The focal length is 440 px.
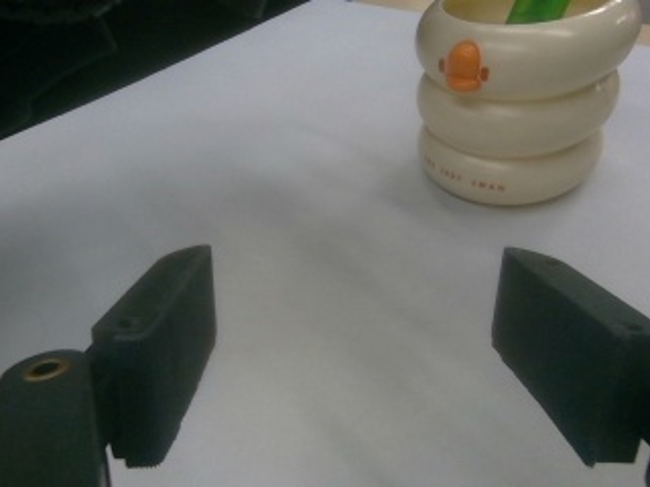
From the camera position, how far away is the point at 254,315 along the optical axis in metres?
0.226

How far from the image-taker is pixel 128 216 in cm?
30.6

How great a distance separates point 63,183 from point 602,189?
1.263ft

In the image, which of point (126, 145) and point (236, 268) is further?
point (126, 145)

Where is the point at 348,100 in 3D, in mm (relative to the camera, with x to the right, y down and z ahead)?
(20, -122, 377)

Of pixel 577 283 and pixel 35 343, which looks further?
pixel 35 343

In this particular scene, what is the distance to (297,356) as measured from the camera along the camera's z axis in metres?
0.205

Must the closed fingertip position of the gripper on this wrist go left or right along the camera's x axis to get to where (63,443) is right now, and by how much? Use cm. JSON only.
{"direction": "left", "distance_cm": 3.6}

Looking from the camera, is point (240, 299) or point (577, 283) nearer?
point (577, 283)

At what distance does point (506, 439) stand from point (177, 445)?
5.16 inches

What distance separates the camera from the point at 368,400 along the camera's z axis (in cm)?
18.5

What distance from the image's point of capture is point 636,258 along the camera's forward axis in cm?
21.5

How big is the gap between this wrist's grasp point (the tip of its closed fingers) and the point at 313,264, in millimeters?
134

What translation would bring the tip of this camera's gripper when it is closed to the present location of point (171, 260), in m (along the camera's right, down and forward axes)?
(-0.038, -0.003, -0.021)

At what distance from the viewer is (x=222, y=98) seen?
0.423m

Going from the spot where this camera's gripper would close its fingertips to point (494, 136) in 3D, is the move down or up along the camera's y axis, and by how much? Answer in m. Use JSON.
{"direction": "up", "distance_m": 0.059}

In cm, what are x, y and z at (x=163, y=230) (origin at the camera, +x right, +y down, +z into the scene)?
(-10.7, -0.9, 28.9)

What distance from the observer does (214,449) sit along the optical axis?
0.180m

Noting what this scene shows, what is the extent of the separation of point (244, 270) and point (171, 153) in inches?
6.46

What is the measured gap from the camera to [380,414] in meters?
0.179

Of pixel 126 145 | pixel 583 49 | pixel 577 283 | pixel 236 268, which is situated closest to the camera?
pixel 577 283

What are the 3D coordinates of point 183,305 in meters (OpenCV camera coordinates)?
(-0.026, 0.011, 0.080)

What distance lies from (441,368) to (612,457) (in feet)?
0.390

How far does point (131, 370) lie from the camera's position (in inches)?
2.58

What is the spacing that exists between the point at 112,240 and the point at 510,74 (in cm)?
25.3

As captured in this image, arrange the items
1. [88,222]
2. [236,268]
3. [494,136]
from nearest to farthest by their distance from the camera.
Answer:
[494,136] < [236,268] < [88,222]
